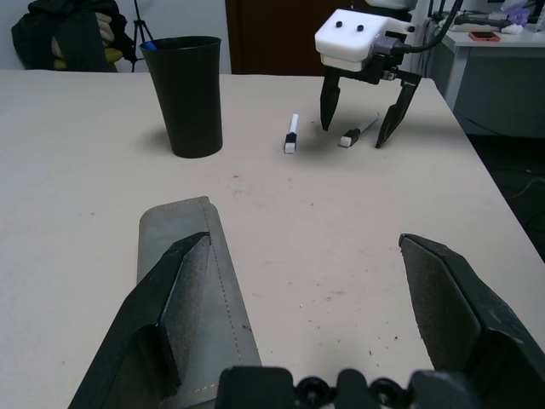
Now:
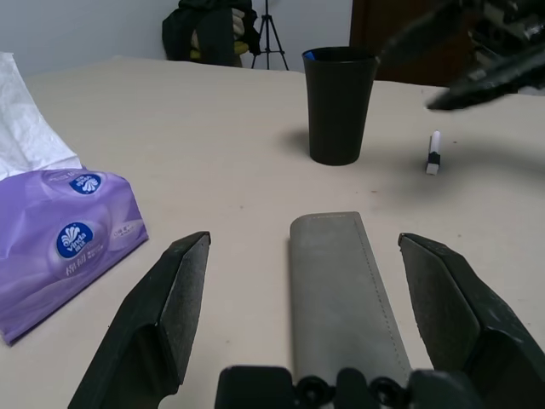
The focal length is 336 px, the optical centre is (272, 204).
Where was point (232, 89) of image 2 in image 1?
[93, 94]
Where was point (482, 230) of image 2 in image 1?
[334, 196]
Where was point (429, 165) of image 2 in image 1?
[287, 145]
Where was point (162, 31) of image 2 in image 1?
[12, 39]
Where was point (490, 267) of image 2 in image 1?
[340, 227]
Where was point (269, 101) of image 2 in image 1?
[133, 103]
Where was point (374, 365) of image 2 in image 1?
[211, 345]
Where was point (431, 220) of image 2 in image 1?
[288, 194]
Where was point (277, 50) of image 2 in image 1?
hidden
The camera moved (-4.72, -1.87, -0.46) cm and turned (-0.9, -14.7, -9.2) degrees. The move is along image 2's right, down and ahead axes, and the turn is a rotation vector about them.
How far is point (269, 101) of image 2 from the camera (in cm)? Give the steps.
In image 1: (133, 103)
Lens distortion: small
With the camera's turn undone = (133, 103) rotated by (0.9, 14.7, 9.2) degrees = (242, 91)
Parallax in x = 242 - 269 = -27 px
Pixels from centre = 242 - 272 = -30 px
Depth = (focal length × move right - pixels from centre × move ahead) / parallax = (336 × (-4.72) - (-30) × (-0.46)) / (-27) = (-1585.92 - 13.8) / (-27) = -1599.72 / (-27) = 59.2 cm
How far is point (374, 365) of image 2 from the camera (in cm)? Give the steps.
In image 1: (211, 345)
Lens distortion: small
With the camera's turn undone = (211, 345) rotated by (0.9, 14.7, 9.2) degrees = (277, 332)
Parallax in x = 277 - 374 = -97 px
Pixels from centre = 277 - 272 = 5 px
Depth = (focal length × move right - pixels from centre × move ahead) / parallax = (336 × (-4.72) - 5 × (-0.46)) / (-97) = (-1585.92 - (-2.3)) / (-97) = -1583.62 / (-97) = 16.3 cm
